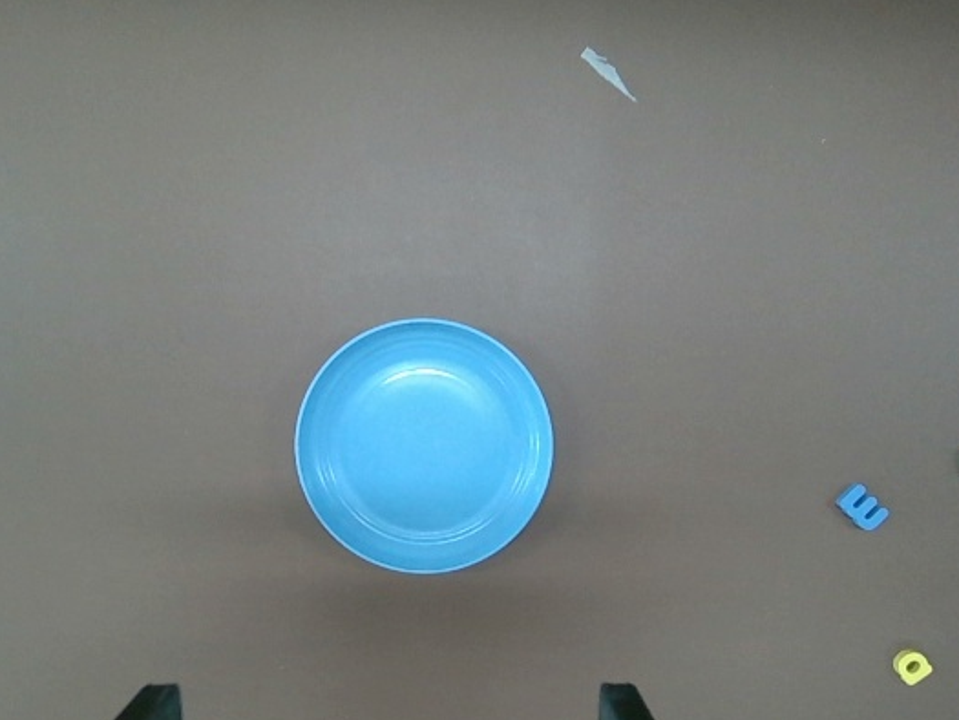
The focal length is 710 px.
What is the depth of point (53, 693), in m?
0.592
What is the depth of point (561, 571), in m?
0.574
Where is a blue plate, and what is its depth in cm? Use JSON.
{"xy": [424, 432], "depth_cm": 55.9}
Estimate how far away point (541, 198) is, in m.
0.543
